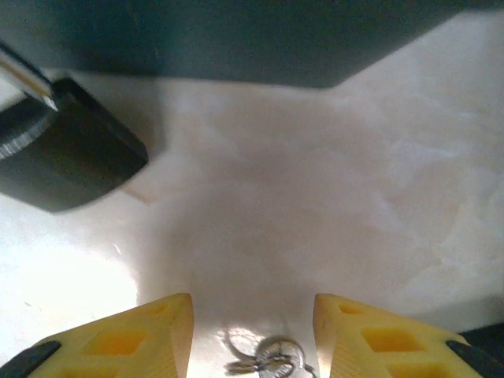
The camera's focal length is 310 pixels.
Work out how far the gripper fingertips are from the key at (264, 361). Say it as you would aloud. one inch
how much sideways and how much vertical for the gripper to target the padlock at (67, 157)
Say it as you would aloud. two inches left / two inches up
